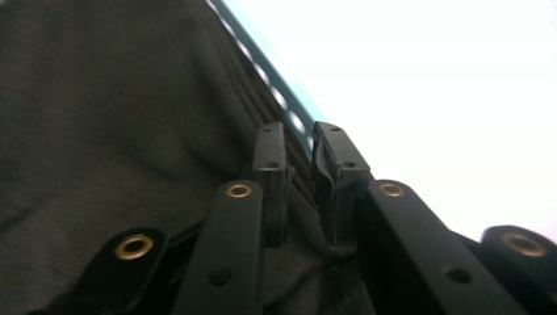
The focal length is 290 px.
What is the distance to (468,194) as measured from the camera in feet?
0.74

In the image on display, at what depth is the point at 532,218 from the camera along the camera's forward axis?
229 mm

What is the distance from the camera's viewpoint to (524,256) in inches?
2.27

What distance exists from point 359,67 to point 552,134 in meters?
0.19

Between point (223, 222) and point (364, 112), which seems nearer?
point (223, 222)

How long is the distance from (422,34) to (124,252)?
0.966 feet

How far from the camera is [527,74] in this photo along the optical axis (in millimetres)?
270

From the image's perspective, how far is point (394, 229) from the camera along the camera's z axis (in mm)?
63

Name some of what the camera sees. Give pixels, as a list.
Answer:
- dark cloth [99, 118]

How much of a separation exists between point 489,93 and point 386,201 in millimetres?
257

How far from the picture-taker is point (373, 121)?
0.755ft

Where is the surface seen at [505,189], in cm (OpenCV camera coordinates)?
(18.6, 2.6, 23.2)

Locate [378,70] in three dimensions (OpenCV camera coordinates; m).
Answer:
(0.086, -0.075, 0.244)

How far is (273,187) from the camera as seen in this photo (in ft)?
0.27

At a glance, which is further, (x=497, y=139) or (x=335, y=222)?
(x=497, y=139)

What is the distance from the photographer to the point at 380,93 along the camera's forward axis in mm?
238
